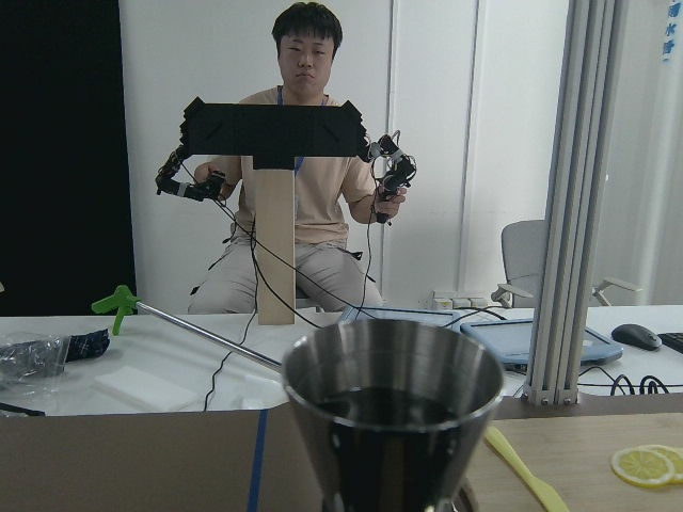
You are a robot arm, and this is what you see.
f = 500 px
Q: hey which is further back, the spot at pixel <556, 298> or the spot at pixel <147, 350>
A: The spot at pixel <147, 350>
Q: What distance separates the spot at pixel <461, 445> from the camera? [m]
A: Approximately 0.23 metres
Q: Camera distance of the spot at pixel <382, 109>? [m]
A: Approximately 2.49 metres
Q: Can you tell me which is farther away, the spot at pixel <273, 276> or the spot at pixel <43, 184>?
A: The spot at pixel <43, 184>
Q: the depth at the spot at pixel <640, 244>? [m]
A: Approximately 2.46 metres
